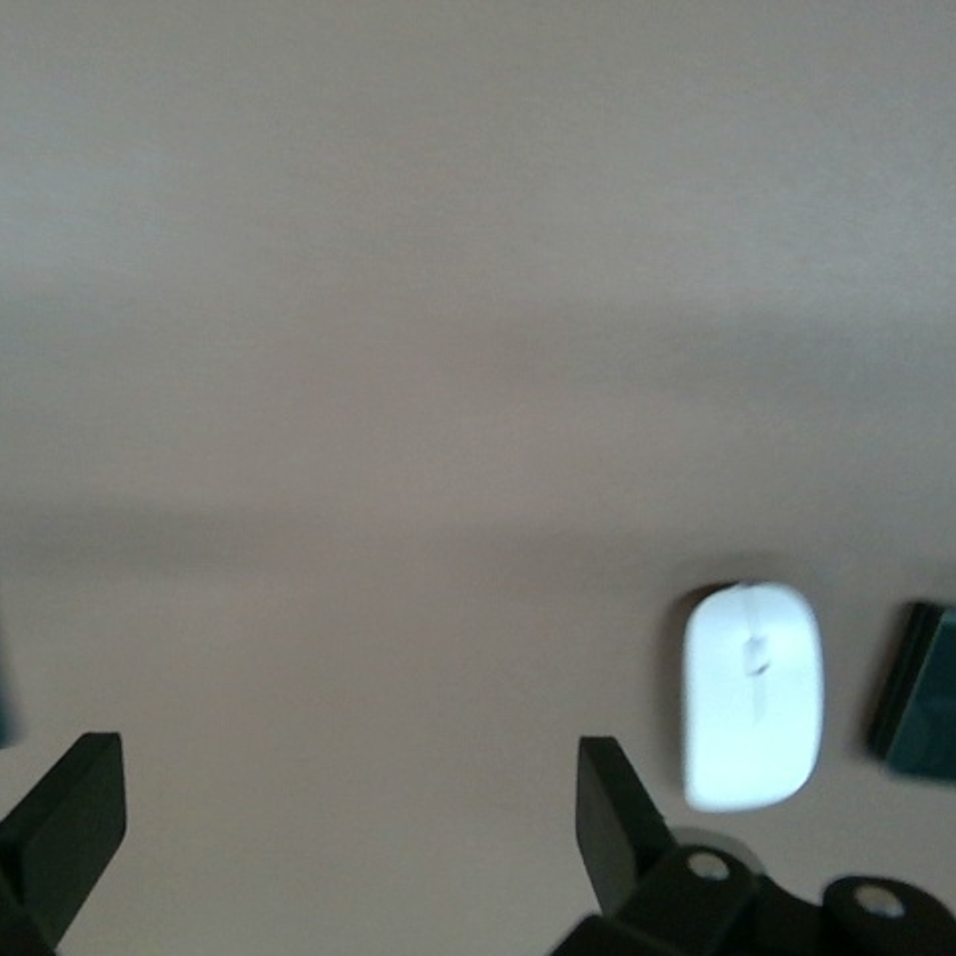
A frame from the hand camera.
**Question:** Seen from the camera, which direction should I sweep my arm to get from the phone near 951,698 over to the mouse near 751,694: right or left?
**Answer:** left

**Question:** If the robot turns its camera a little to the right, does the phone near 951,698 move toward the middle of the view?
**Answer:** yes

